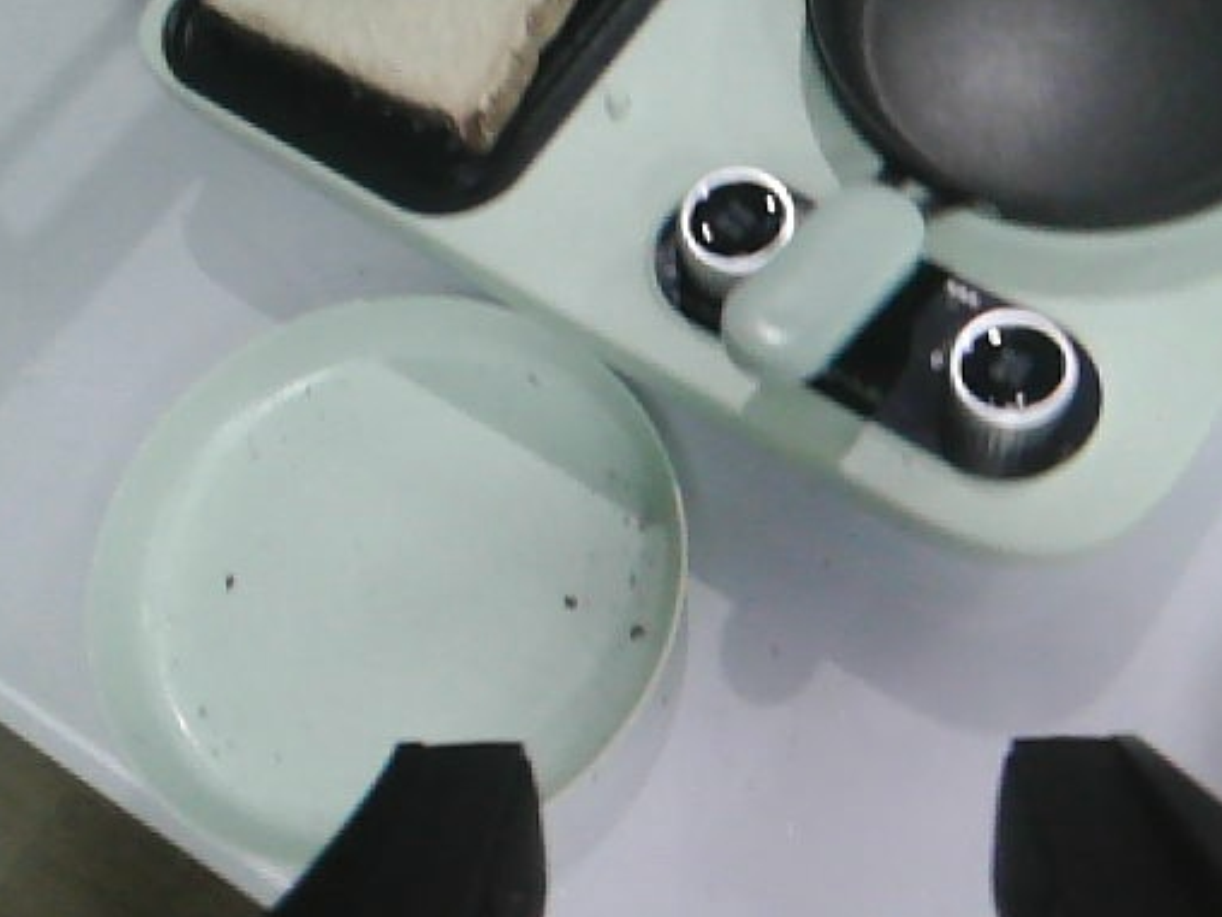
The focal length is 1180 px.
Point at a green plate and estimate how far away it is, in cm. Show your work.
Location: (402, 525)
Opposite edges: (91, 642), (676, 493)
Span in the image = sqrt((676 - 91)**2 + (642 - 493)**2) = 604 px
Real span ~ 18.6 cm
Depth = focal length * real span / span in the image = 1180 * 18.6 / 604 = 36.3 cm
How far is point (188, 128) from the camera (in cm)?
44.2
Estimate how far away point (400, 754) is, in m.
0.12
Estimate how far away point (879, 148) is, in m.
0.34
